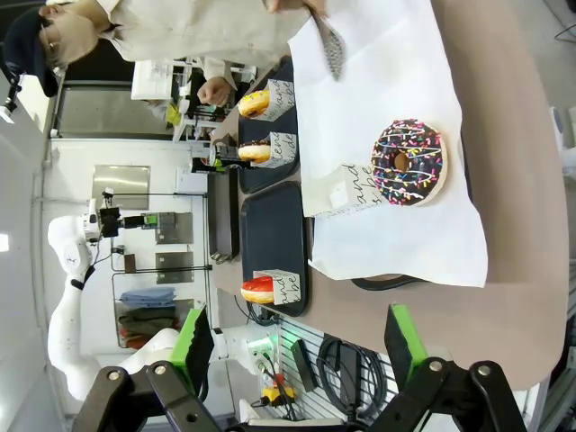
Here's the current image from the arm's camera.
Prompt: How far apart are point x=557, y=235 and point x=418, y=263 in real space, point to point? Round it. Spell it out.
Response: six inches

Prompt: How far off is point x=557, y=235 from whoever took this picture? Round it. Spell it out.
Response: eight inches

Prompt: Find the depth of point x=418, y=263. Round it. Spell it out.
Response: thirteen inches

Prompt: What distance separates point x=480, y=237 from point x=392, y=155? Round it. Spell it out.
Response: five inches

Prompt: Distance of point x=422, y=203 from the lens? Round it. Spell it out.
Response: twelve inches

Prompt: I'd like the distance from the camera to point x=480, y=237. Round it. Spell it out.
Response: ten inches

